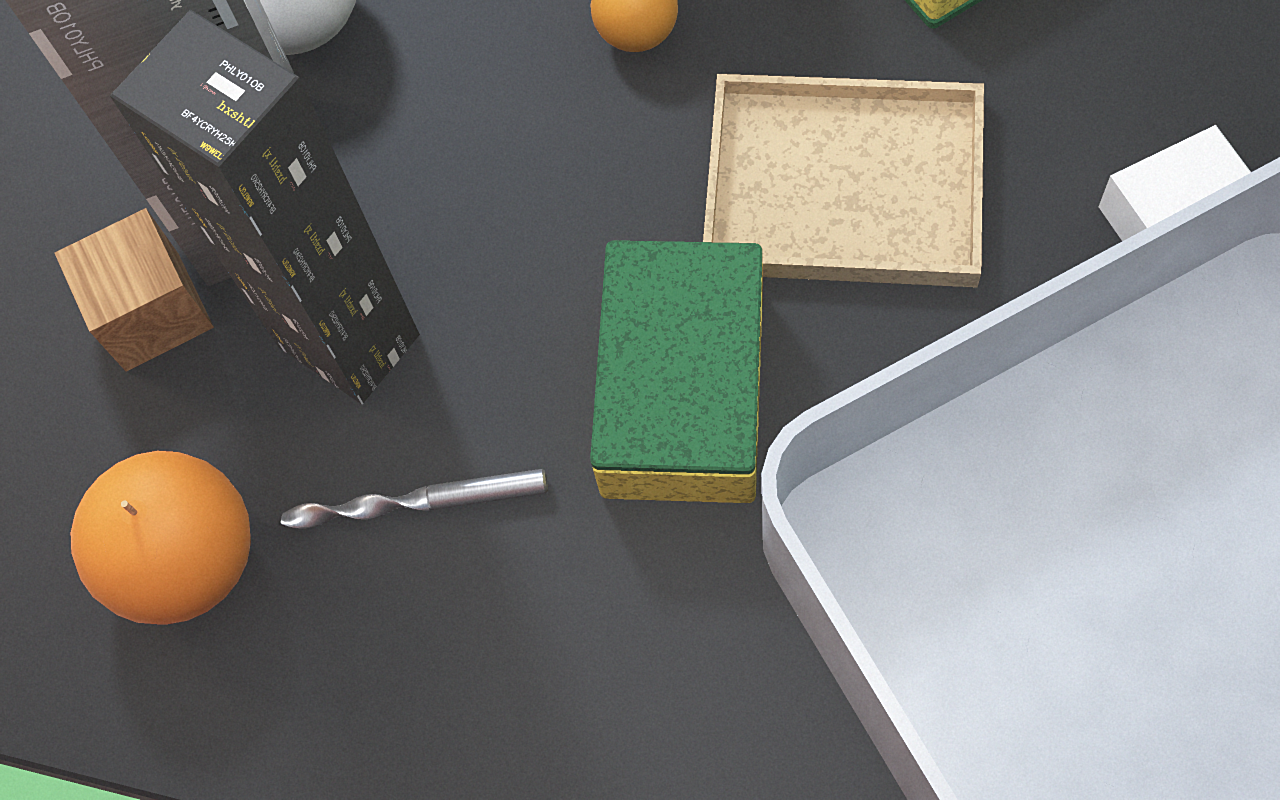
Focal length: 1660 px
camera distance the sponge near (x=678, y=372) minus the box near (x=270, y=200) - 0.097 meters
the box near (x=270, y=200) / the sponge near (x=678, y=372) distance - 0.175 meters
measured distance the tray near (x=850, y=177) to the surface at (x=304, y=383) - 0.247 meters
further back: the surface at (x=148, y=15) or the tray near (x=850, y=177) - The tray near (x=850, y=177)
